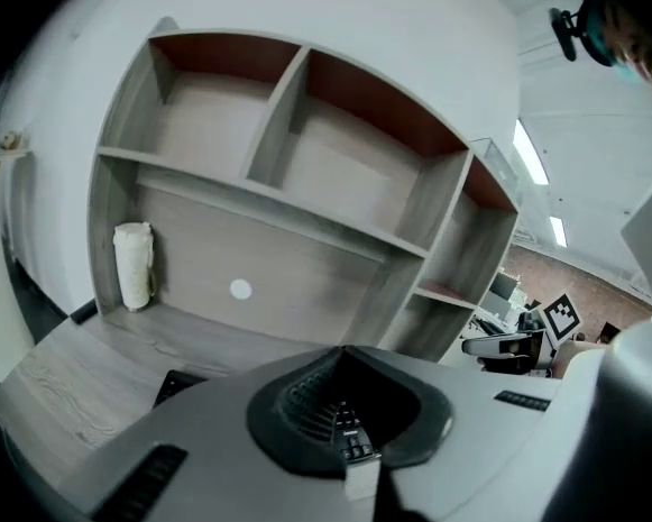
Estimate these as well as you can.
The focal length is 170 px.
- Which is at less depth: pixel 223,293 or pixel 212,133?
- pixel 212,133
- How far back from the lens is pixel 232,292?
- ~36.8 cm
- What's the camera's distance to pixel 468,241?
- ~41.1 cm
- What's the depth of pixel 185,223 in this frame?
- ~30.4 cm
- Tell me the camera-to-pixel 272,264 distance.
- ~36.2 cm
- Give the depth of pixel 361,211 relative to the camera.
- ~35.5 cm
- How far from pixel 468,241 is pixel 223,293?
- ~68.1 cm
